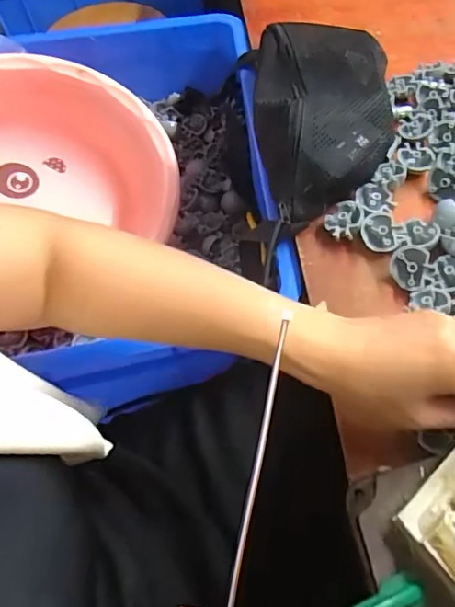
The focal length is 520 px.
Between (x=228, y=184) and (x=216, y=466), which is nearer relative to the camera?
(x=216, y=466)

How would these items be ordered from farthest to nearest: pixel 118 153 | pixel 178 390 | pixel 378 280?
1. pixel 118 153
2. pixel 178 390
3. pixel 378 280

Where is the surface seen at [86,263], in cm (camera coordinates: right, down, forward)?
(-9.0, -3.1, 37.1)

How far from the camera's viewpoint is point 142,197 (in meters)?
0.748

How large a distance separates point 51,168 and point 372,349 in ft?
1.981

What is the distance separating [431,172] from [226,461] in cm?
31.7

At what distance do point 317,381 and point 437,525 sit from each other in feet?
0.331

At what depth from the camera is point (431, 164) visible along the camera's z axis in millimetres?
493

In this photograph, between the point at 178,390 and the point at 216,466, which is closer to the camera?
the point at 216,466

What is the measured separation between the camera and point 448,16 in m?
0.638

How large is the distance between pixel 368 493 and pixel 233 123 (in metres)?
0.565

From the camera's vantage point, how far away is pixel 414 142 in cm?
51.1

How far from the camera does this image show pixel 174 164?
70.2 centimetres

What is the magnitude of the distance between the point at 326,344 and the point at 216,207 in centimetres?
44.0

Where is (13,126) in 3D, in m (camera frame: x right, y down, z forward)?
(-0.293, -0.250, 0.743)

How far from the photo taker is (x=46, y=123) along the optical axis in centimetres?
74.0

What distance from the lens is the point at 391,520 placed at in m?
0.348

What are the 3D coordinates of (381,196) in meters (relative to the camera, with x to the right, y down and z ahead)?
(0.148, -0.102, 0.480)

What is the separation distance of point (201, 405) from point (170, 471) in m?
0.054

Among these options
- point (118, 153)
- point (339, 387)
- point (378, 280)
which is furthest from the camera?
point (118, 153)

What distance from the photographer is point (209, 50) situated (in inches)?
30.01

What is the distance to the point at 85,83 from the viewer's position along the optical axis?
0.691 meters
